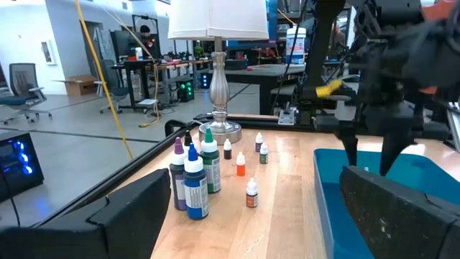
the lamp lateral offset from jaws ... Left by 66 mm.
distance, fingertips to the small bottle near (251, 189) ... 284 mm.
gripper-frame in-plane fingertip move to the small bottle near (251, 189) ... Right by 22 mm, down by 164 mm.
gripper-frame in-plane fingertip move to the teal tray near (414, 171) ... Right by 296 mm, down by 140 mm.
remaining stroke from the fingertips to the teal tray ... 247 mm.
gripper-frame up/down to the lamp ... Up by 107 mm.
